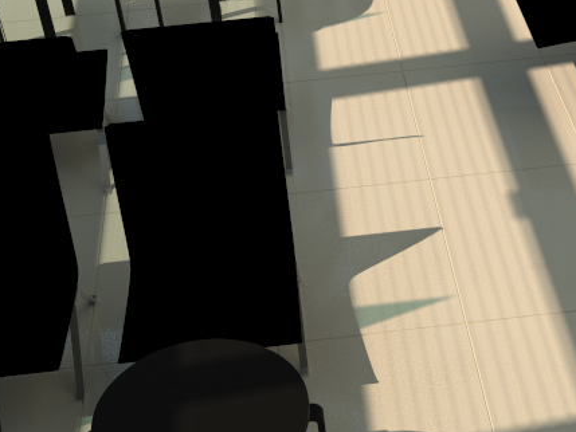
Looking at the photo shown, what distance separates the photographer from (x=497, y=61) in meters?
6.88

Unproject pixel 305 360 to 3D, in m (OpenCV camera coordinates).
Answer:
(0.07, 0.61, 4.90)

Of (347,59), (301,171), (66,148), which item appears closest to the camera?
(301,171)

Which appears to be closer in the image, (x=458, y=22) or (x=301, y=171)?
(x=301, y=171)

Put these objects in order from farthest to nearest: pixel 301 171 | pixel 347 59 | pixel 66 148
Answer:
pixel 347 59
pixel 66 148
pixel 301 171

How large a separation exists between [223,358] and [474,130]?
287cm

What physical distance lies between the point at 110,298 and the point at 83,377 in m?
0.53

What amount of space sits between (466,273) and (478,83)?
1.72 metres

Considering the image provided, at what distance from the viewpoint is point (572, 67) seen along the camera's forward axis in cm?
673

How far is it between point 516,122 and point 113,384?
3255 millimetres

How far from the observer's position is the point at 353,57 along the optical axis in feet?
23.2

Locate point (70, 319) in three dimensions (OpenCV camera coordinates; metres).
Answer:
(-0.88, 0.43, 4.85)

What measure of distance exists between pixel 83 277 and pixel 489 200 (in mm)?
1983

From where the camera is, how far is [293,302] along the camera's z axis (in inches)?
188

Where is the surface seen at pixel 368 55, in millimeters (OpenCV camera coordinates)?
(485, -939, 7073)

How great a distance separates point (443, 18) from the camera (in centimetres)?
738

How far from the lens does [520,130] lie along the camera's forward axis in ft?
20.5

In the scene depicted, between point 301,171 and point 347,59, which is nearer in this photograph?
point 301,171

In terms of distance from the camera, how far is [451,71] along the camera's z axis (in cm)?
683

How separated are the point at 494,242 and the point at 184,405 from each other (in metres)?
2.26

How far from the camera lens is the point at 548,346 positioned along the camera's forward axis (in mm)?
4847

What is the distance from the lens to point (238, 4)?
25.5 ft
